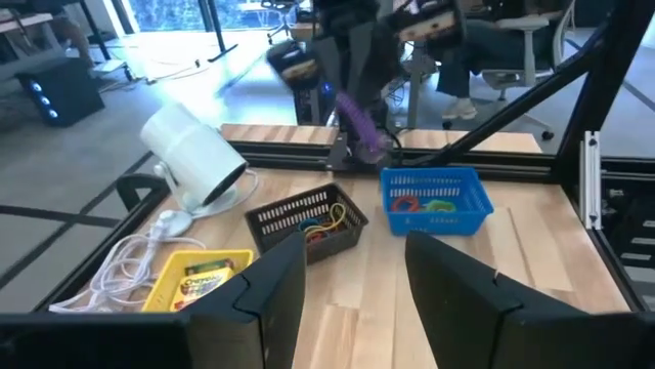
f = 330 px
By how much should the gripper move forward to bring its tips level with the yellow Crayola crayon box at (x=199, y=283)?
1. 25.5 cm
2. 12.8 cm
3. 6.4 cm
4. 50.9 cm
1

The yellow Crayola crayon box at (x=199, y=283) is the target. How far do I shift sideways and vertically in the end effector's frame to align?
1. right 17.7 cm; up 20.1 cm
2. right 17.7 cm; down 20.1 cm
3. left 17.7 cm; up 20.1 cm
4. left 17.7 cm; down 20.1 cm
4

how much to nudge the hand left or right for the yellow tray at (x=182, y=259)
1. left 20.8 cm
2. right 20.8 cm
1

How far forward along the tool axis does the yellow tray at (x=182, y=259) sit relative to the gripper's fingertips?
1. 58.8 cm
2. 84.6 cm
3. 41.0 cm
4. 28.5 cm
4

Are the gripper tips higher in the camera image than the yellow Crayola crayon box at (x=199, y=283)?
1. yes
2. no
1

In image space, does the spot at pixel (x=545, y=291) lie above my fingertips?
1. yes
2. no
2

